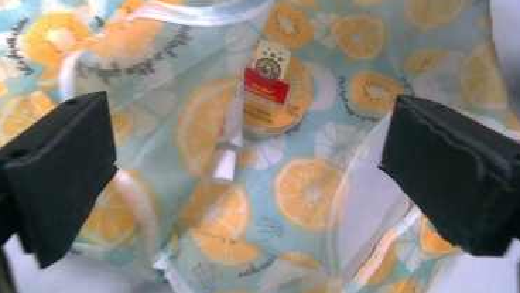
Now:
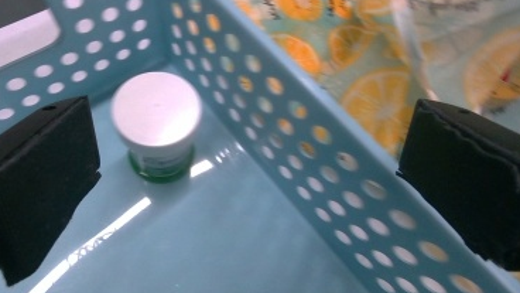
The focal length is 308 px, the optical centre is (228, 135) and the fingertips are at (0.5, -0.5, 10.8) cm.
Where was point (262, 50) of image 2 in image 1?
out of view
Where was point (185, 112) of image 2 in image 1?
out of view
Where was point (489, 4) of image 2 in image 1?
[164, 63]
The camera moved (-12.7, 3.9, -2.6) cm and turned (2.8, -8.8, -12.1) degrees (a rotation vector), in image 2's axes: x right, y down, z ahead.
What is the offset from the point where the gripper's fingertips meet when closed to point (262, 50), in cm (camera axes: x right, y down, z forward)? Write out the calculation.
Same point in image 1: out of view, so can't triangulate
Depth by eye ≈ 13.3 cm
Right of the camera = (x - centre x) * depth / focal length = (262 - 228) * 13.3 / 308 = 1.5 cm
Down from the camera = (y - centre y) * depth / focal length = (50 - 135) * 13.3 / 308 = -3.7 cm
Offset = (right, down, depth) - fingertips = (1.5, -3.7, 13.3) - (0.5, -0.5, 10.8) = (1.0, -3.2, 2.5) cm
Would closing now pinch that exact spot? no
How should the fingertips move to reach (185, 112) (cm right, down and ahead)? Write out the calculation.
Same point in image 1: out of view, so can't triangulate
Depth by eye ≈ 14.0 cm
Right of the camera = (x - centre x) * depth / focal length = (185 - 228) * 14.0 / 308 = -2.0 cm
Down from the camera = (y - centre y) * depth / focal length = (112 - 135) * 14.0 / 308 = -1.0 cm
Offset = (right, down, depth) - fingertips = (-2.0, -1.0, 14.0) - (0.5, -0.5, 10.8) = (-2.5, -0.5, 3.2) cm
Would closing now pinch that exact spot? no
